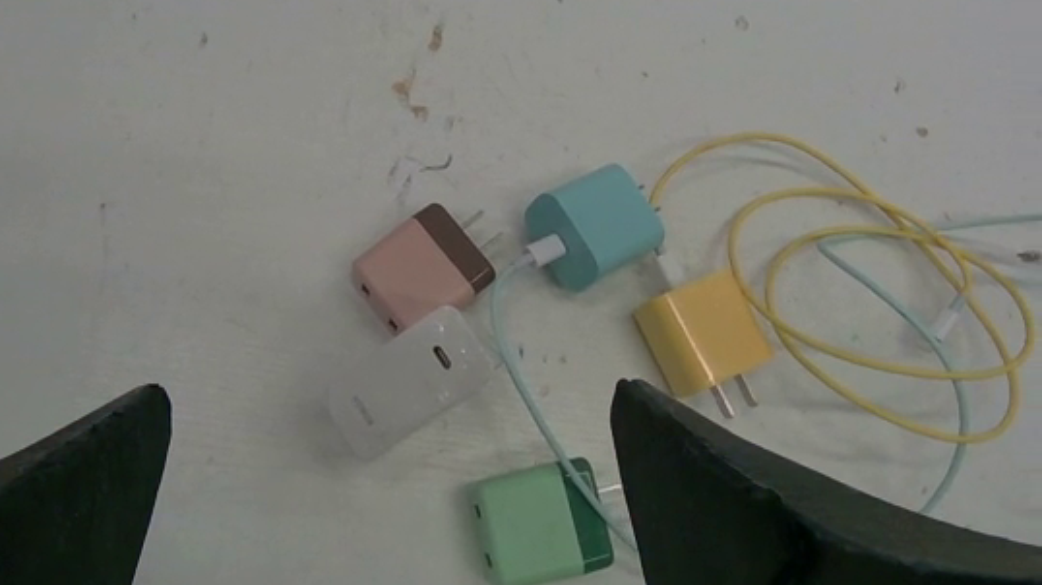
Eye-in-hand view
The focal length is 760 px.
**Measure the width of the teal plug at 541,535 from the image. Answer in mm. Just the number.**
43

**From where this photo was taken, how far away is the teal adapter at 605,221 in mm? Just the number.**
305

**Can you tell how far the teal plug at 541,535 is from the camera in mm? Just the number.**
269

